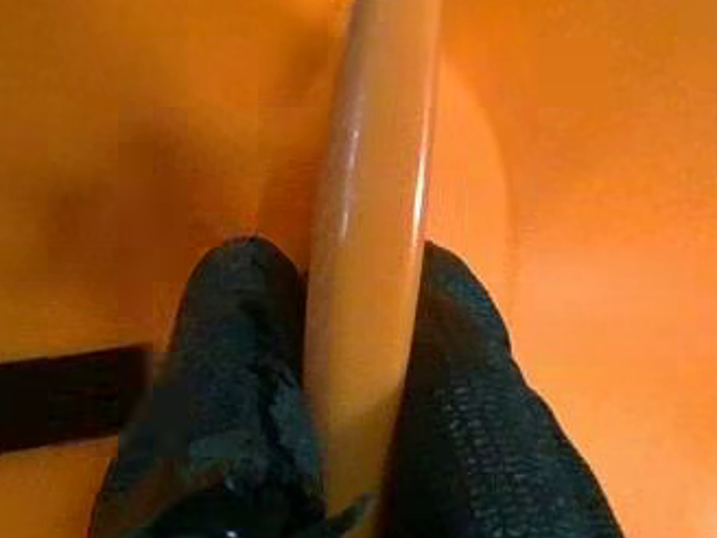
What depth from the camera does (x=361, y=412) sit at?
0.067 metres

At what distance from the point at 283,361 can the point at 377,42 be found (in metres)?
0.026

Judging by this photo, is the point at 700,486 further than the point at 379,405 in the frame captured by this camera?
Yes

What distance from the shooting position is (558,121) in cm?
17.9

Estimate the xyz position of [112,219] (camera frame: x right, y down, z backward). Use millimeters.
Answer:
(-50, -10, -175)

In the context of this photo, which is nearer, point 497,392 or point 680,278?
point 497,392

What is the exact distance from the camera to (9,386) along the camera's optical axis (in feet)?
0.529

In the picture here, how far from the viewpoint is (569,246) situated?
188 millimetres

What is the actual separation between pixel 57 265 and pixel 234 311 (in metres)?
0.109

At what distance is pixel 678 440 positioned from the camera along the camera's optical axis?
205 mm

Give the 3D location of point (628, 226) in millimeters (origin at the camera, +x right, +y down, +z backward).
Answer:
(55, -9, -192)

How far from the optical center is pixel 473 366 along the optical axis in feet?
0.221

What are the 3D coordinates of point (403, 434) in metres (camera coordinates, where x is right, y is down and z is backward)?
(0.003, 0.012, -0.067)

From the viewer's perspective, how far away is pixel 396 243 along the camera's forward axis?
69 mm

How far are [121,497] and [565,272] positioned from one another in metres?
0.141

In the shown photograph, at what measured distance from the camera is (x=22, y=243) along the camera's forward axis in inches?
6.44

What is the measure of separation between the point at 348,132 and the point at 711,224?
0.487 ft

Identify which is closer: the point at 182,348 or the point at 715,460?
the point at 182,348

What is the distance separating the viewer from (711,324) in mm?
206
